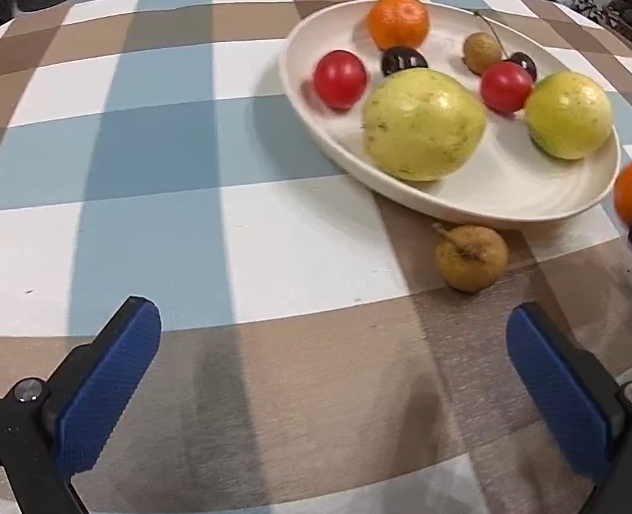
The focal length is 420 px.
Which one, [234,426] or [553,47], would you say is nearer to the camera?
[234,426]

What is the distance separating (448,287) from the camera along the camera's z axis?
0.16 metres

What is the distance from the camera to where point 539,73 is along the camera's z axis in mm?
238

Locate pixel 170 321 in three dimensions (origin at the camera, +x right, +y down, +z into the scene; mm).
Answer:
(-52, 24, 143)

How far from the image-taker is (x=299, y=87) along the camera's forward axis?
198mm

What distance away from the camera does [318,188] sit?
0.18 m

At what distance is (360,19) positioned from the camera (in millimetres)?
241

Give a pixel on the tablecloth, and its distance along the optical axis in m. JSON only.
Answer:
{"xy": [72, 178], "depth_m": 0.172}

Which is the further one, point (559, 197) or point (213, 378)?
point (559, 197)

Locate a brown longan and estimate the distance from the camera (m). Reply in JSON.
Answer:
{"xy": [472, 257], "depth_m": 0.142}

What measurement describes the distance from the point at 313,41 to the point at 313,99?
4.6 cm

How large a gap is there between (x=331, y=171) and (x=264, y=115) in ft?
0.17

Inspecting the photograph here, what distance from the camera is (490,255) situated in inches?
5.59

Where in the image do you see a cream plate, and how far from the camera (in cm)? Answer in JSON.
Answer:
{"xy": [540, 191], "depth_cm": 19.0}

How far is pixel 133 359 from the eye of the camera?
97 millimetres

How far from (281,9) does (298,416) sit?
28.1cm

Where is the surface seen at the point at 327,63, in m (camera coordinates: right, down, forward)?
(0.005, -0.094, 0.189)

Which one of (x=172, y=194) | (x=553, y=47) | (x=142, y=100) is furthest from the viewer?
(x=553, y=47)

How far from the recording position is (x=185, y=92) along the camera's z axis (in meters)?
0.21

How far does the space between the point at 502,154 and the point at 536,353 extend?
0.464ft
